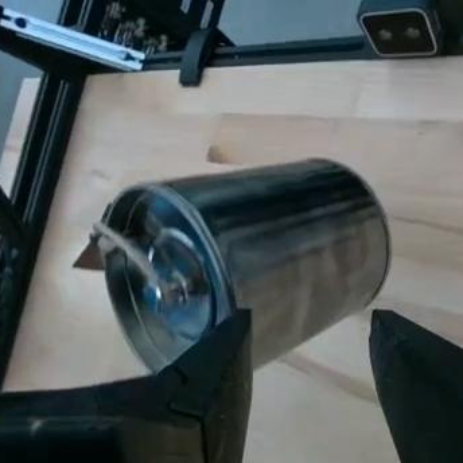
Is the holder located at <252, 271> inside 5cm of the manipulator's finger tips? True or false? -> true
